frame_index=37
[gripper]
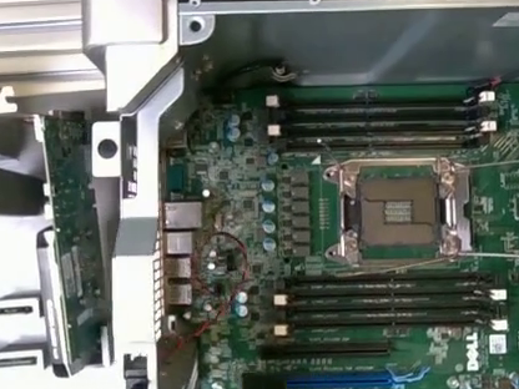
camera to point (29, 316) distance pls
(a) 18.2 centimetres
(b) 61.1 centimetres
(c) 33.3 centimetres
(c) 33.3 centimetres
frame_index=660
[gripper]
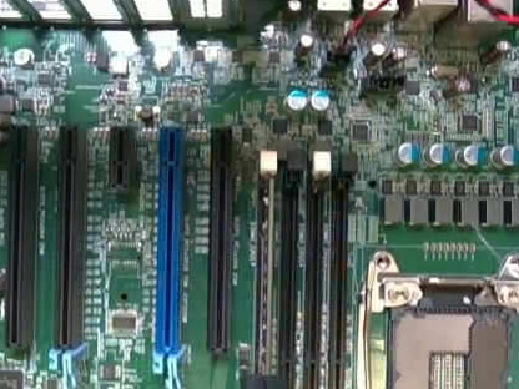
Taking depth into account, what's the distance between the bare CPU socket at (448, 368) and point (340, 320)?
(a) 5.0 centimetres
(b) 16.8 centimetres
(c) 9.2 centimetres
(a) 5.0 centimetres
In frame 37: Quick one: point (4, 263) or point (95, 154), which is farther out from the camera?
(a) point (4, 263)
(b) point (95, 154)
(a) point (4, 263)
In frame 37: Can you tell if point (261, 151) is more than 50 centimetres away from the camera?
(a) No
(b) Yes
(a) No
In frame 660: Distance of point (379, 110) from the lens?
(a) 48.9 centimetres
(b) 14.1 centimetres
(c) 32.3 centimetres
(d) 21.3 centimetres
(d) 21.3 centimetres
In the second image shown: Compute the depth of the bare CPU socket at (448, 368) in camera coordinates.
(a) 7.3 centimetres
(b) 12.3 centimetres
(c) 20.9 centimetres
(c) 20.9 centimetres
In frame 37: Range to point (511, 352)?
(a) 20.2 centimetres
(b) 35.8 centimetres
(b) 35.8 centimetres
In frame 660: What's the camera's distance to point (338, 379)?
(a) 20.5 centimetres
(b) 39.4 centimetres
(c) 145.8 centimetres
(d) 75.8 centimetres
(a) 20.5 centimetres
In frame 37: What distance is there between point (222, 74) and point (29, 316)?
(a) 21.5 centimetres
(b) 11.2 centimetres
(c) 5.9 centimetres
(a) 21.5 centimetres
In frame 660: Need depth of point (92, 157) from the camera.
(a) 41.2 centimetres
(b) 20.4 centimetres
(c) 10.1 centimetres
(b) 20.4 centimetres
